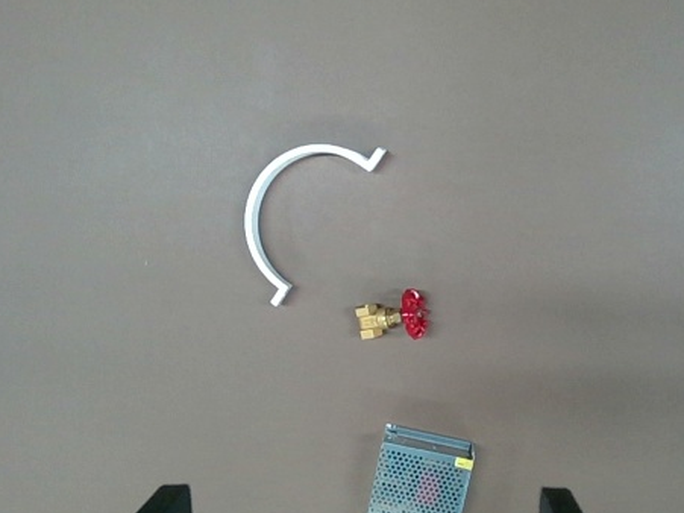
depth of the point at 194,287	0.668 m
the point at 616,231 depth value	0.595 m
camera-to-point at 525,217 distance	0.609 m
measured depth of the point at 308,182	0.641 m
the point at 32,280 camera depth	0.695 m
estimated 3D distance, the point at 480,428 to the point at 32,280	0.529 m
